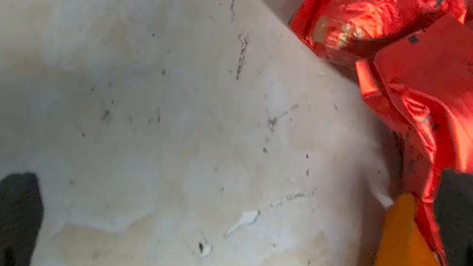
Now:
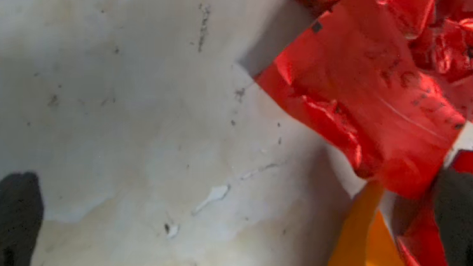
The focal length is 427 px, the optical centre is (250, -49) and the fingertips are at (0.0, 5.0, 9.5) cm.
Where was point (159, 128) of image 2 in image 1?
[197, 150]
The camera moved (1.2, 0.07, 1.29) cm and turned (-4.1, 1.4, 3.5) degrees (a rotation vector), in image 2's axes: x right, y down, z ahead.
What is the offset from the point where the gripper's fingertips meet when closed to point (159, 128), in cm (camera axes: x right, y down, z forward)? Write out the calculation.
Match in image 1: (197, 150)
Lens distortion: small
Without the rotation = (197, 150) rotated by (4.1, -1.4, -3.5) degrees = (199, 118)
Shift in x = 199 - 159 = 40 px
Pixels from centre = 199 - 250 = -51 px
Depth = (focal length · move right - pixels from centre · move ahead) / shift = (427 · 1.2 - (-51) · 1.29) / 40 = (512.4 - (-65.79)) / 40 = 578.19 / 40 = 14.5 cm
Right of the camera ≈ -3.1 cm
Down from the camera ≈ 5.6 cm
Offset = (right, down, depth) - fingertips = (-3.1, 5.6, 14.5) - (0.0, 5.0, 9.5) = (-3.1, 0.6, 5.0) cm
Between the fingers? no
